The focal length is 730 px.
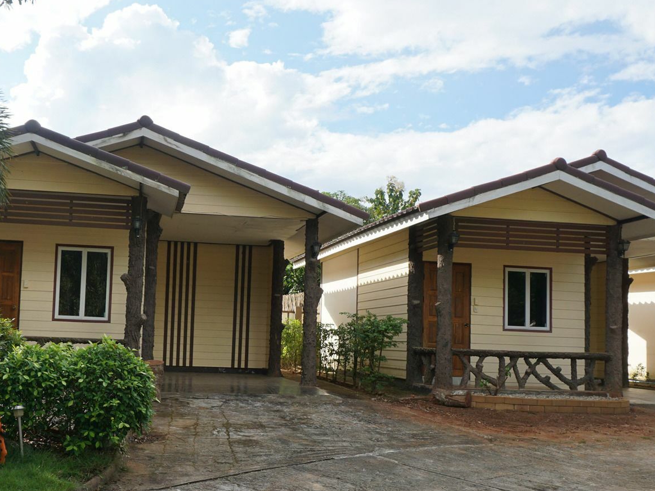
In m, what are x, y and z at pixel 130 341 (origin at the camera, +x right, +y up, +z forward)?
(-3.10, -1.50, 11.12)

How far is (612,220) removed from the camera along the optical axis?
1412 cm

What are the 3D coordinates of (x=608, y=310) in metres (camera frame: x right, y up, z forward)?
(4.92, -1.18, 13.58)

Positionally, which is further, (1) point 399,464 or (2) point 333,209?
(2) point 333,209

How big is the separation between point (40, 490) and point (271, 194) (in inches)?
325

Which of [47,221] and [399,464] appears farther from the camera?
[47,221]

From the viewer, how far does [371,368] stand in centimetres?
1493

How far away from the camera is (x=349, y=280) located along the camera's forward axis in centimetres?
1942

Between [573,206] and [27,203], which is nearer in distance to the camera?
[27,203]

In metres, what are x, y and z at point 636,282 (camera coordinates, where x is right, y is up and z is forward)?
(8.62, -1.07, 21.81)

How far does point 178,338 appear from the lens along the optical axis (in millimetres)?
16193

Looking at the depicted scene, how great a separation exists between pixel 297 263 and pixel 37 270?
9331 millimetres

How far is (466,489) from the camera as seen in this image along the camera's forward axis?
22.8 feet

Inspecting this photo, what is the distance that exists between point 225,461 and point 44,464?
191cm

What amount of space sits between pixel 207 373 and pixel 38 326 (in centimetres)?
470

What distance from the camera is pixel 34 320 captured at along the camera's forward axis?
1222cm

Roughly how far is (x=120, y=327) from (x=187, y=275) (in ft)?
12.9

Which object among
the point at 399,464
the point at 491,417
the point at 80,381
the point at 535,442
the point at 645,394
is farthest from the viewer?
the point at 645,394

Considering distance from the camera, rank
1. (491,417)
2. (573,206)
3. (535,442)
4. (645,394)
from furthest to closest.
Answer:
(645,394) > (573,206) > (491,417) > (535,442)

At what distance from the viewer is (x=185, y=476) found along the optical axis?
21.7 feet

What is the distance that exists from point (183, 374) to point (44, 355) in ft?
28.7

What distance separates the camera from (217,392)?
479 inches

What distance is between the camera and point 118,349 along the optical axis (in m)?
6.98
